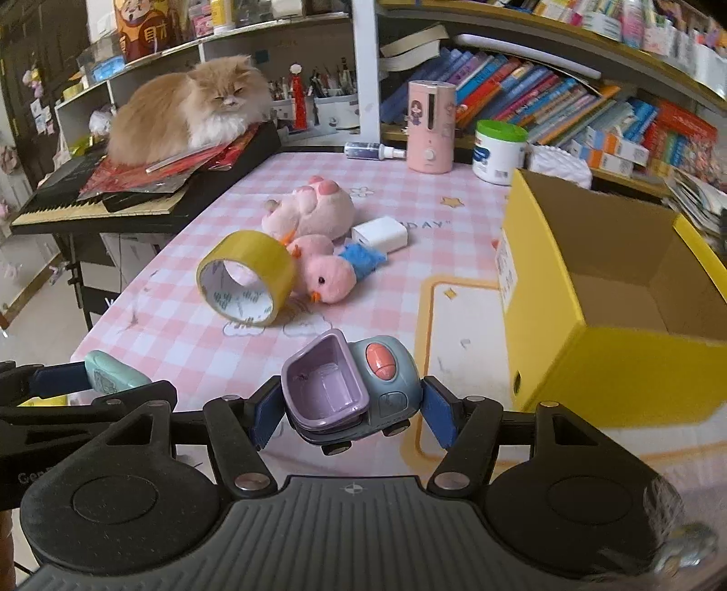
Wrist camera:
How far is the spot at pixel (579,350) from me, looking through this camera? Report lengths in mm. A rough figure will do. 157 millimetres
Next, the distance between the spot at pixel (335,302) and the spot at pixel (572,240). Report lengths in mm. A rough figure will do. 275 millimetres
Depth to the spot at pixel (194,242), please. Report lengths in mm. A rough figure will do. 436 millimetres
